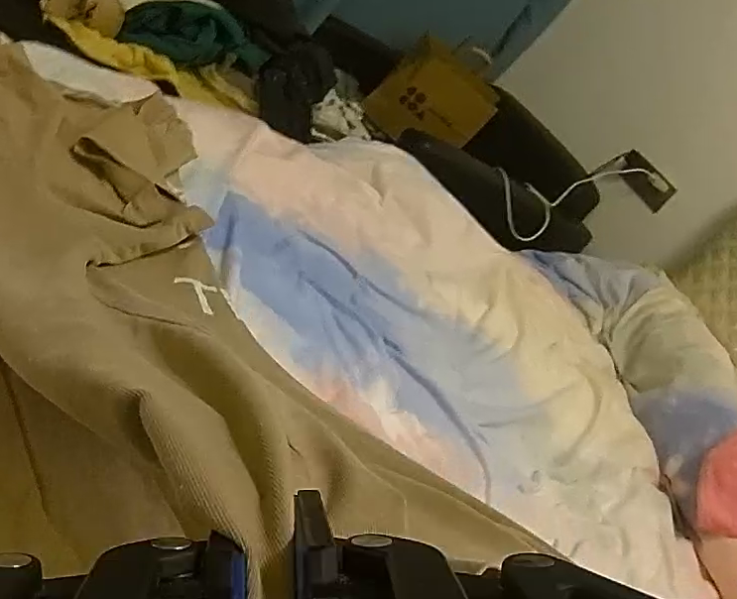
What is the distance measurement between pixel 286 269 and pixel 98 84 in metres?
0.293

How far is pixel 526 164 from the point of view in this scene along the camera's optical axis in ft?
6.472

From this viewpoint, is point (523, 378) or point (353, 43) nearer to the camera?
point (523, 378)

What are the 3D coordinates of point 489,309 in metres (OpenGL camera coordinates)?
(0.158, -0.013, -0.962)

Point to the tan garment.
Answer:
[105, 335]

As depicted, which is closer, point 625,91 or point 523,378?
point 523,378

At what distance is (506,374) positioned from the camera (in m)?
0.891

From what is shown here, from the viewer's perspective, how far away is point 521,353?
93.6 cm

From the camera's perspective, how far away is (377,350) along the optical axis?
29.04 inches

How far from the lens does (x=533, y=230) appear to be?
5.746ft

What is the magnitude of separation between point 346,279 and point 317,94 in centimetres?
84.9

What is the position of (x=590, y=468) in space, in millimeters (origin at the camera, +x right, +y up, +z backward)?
(283, -208, -893)

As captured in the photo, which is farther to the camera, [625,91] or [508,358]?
[625,91]

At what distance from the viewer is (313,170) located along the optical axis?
0.902 metres

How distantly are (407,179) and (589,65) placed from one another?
4.540 feet

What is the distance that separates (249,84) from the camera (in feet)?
4.905

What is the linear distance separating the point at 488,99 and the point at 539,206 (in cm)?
37.5

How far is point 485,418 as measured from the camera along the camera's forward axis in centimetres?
80.4
